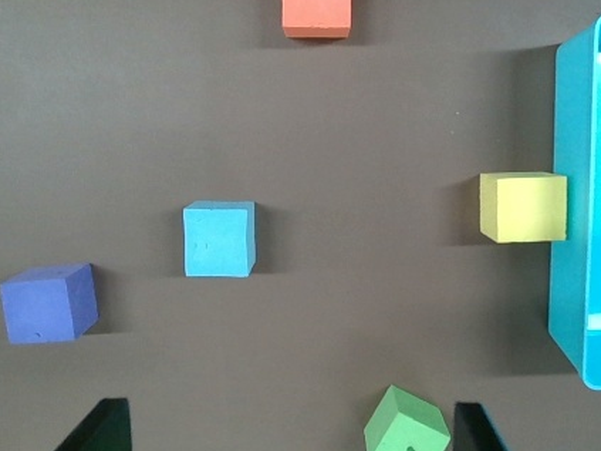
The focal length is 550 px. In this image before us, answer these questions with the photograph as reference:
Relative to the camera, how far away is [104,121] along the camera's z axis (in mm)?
551

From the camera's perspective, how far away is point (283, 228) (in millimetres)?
561

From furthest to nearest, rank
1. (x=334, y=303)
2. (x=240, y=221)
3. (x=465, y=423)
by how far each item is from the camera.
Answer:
(x=334, y=303) > (x=240, y=221) > (x=465, y=423)

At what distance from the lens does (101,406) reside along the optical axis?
0.489ft

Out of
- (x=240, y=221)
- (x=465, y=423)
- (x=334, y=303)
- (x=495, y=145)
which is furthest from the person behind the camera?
(x=334, y=303)

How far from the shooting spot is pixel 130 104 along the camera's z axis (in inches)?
21.55

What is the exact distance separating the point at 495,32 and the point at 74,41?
0.41 meters

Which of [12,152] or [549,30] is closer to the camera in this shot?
[549,30]

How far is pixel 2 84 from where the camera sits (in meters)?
0.55

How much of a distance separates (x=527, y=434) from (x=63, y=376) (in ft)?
1.65

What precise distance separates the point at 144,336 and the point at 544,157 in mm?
451

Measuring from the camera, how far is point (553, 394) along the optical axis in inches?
22.75

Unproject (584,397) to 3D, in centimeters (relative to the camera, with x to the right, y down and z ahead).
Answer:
(30.7, 18.6, 57.7)

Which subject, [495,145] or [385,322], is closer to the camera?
[495,145]

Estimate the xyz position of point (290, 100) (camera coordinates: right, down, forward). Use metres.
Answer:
(-0.009, -0.123, 0.539)

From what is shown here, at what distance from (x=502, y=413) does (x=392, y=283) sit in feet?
0.62

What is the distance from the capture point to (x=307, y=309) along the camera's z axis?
57.4 centimetres

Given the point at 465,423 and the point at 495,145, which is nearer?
the point at 465,423

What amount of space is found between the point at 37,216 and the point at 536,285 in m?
0.52

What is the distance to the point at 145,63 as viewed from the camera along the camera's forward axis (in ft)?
1.77

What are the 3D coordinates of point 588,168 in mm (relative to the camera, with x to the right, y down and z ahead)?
(241, -47, 443)

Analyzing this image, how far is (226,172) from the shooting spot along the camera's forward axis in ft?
1.82

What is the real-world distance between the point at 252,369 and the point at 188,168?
220mm
